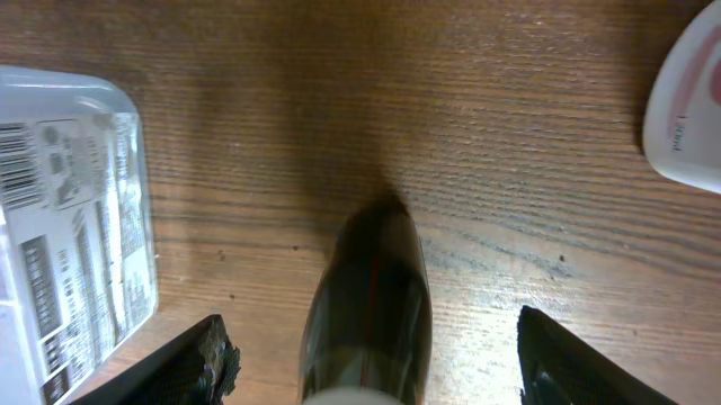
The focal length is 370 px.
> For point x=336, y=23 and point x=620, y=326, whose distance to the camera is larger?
Comparing how far point x=336, y=23 and point x=620, y=326 are from the camera, the farther is point x=620, y=326.
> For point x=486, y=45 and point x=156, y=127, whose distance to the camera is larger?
Comparing how far point x=486, y=45 and point x=156, y=127 are from the camera, the farther is point x=156, y=127.
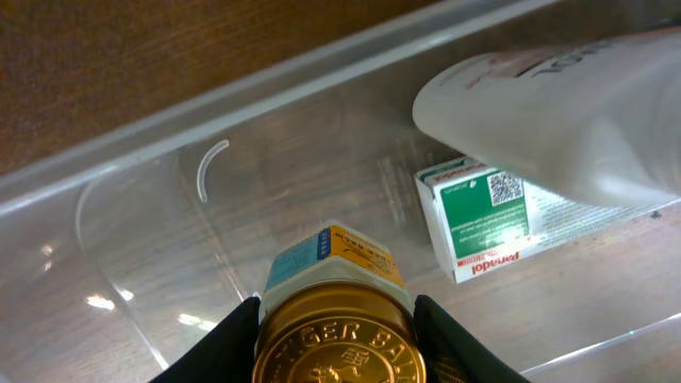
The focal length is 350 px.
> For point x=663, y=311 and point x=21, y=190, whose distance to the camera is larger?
Comparing how far point x=663, y=311 and point x=21, y=190 are from the camera, the farther is point x=663, y=311.
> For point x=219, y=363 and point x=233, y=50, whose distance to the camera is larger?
Comparing how far point x=219, y=363 and point x=233, y=50 are from the camera, the farther is point x=233, y=50.
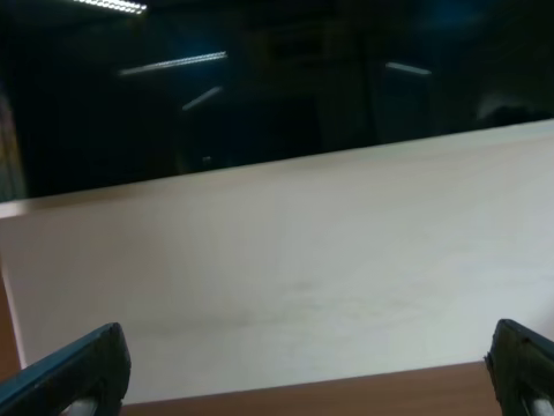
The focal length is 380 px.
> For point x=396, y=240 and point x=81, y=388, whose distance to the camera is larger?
Comparing how far point x=396, y=240 and point x=81, y=388 are from the camera, the farther is point x=396, y=240.
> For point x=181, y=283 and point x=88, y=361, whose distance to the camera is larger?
Comparing how far point x=181, y=283 and point x=88, y=361 are from the camera, the farther is point x=181, y=283.
